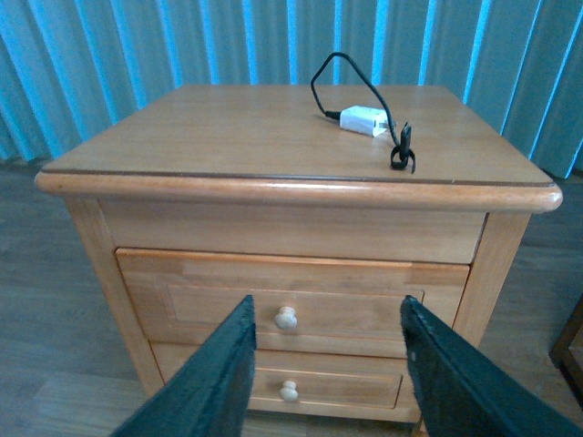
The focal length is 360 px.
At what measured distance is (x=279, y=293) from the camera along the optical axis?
1.316ft

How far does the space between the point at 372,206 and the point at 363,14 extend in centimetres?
109.4

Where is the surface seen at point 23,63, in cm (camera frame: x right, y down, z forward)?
(-106.4, -63.3, 142.2)

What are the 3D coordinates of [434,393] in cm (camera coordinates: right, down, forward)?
(3.2, 3.8, 8.0)

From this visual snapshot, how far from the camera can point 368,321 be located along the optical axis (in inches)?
16.23

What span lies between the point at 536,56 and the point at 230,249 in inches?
53.49

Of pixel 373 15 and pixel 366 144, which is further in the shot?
pixel 373 15

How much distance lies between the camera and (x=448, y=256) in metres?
0.356

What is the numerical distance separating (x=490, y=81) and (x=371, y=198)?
1.213 meters

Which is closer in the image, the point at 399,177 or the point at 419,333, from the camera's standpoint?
the point at 419,333

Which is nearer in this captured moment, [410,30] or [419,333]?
[419,333]

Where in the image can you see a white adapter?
(364, 118)

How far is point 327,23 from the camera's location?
1.204 meters

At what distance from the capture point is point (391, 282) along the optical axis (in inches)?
14.82

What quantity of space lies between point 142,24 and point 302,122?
1.135 metres

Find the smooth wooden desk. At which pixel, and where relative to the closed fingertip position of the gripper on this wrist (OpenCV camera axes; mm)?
[228, 128], offset (-87, -139, 350)

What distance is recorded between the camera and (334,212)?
341 millimetres

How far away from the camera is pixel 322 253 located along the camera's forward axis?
0.370 m

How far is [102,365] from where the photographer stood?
76.0 cm
